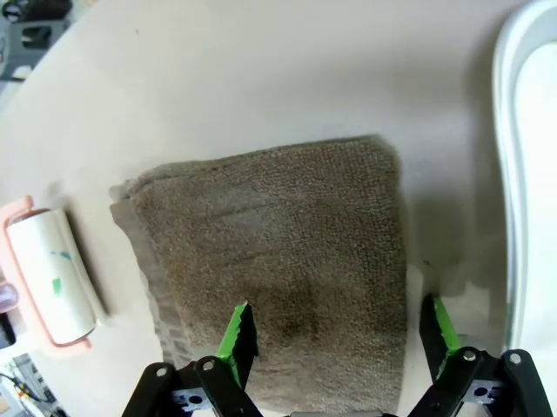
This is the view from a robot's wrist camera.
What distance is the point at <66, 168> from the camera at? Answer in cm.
Roughly 21 centimeters.
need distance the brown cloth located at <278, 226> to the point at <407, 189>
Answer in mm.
Roughly 58 millimeters.
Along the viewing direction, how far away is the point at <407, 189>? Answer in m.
Roughly 0.12 meters.
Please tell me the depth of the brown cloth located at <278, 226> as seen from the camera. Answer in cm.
Roughly 14 centimeters.
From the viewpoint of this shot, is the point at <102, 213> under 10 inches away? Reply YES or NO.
YES.
